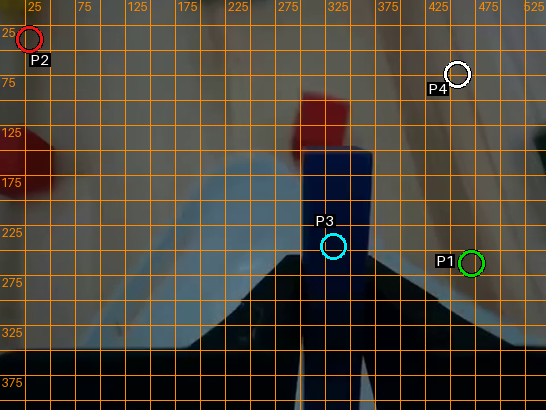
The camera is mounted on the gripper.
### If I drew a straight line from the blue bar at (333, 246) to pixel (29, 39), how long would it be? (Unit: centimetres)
28.1 centimetres.

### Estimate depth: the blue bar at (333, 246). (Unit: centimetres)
7.9 centimetres.

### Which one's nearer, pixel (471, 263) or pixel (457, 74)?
Pixel (471, 263).

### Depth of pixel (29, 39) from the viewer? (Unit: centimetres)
25.9 centimetres.

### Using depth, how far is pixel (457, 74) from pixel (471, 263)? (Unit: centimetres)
12.6 centimetres.

